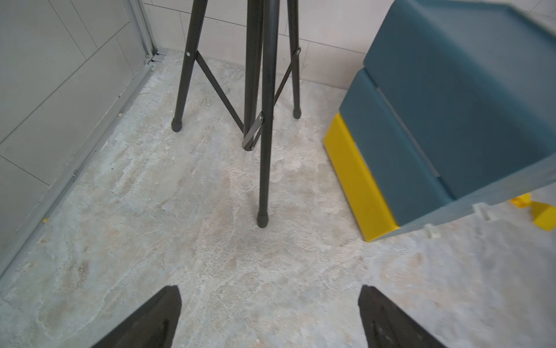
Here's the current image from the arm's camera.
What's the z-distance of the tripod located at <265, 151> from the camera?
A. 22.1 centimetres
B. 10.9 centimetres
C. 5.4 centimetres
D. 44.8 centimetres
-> A. 22.1 centimetres
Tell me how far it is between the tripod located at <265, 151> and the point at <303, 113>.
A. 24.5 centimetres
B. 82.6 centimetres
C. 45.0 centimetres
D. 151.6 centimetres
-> A. 24.5 centimetres
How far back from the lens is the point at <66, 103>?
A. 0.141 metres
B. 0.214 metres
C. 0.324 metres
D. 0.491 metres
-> C. 0.324 metres
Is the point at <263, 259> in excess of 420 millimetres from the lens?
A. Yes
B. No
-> B. No
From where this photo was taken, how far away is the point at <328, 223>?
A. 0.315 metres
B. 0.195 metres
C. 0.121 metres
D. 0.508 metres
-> A. 0.315 metres
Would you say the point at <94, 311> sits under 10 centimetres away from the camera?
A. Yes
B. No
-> B. No
